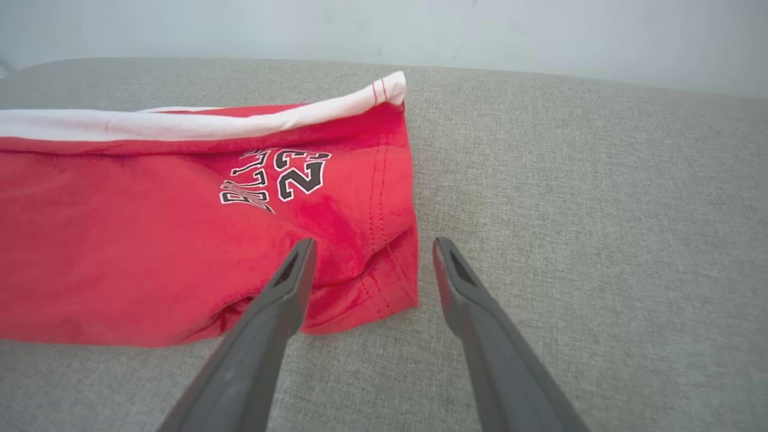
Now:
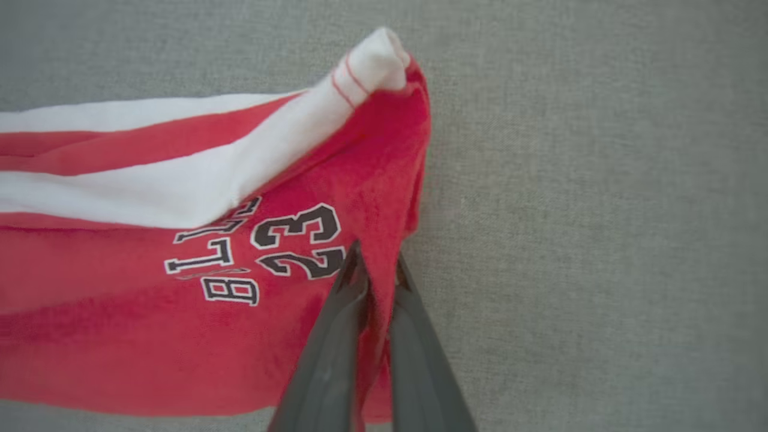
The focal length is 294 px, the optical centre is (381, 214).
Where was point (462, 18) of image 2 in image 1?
[670, 300]
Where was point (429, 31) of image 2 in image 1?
[637, 316]
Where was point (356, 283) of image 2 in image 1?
on the gripper
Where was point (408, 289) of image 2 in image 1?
on the gripper
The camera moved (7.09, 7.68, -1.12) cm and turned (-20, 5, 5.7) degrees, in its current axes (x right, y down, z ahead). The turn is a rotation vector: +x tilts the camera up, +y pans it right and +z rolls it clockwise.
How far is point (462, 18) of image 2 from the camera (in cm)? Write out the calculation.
Match in image 1: (670, 300)
Lens distortion: too large to triangulate
Depth ≈ 14.1 cm
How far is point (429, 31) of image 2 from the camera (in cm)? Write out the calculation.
Match in image 1: (637, 316)
Lens distortion: too large to triangulate
Depth ≈ 14.0 cm
